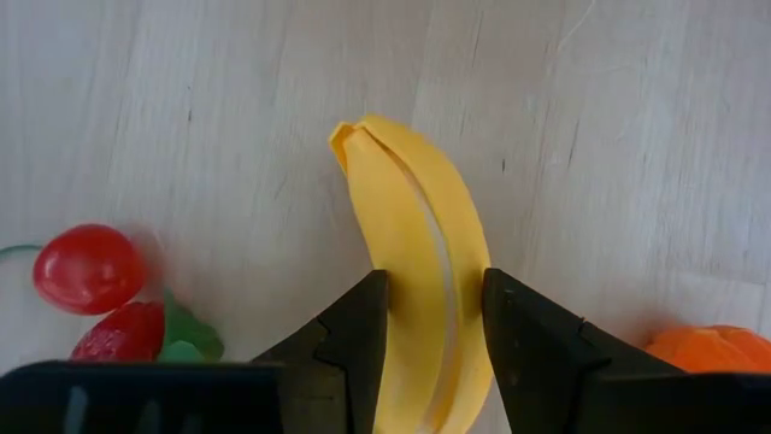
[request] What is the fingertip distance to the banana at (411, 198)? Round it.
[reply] 0.03 meters
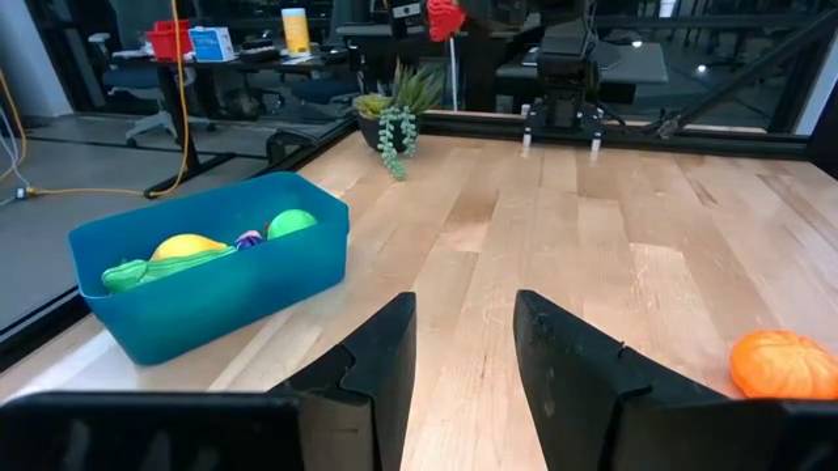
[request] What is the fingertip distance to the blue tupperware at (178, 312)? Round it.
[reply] 0.25 meters
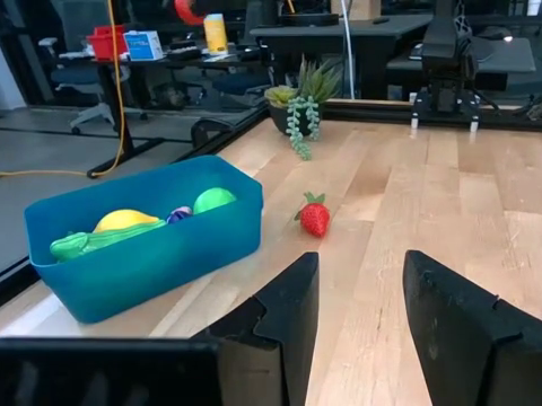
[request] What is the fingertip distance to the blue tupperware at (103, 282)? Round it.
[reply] 0.25 meters
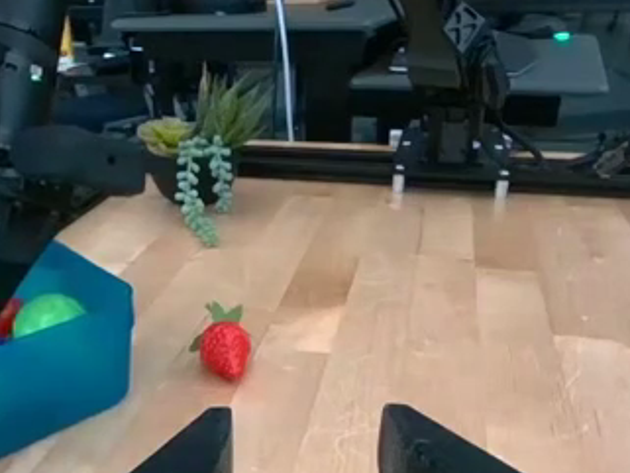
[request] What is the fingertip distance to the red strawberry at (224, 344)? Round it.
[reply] 0.27 meters
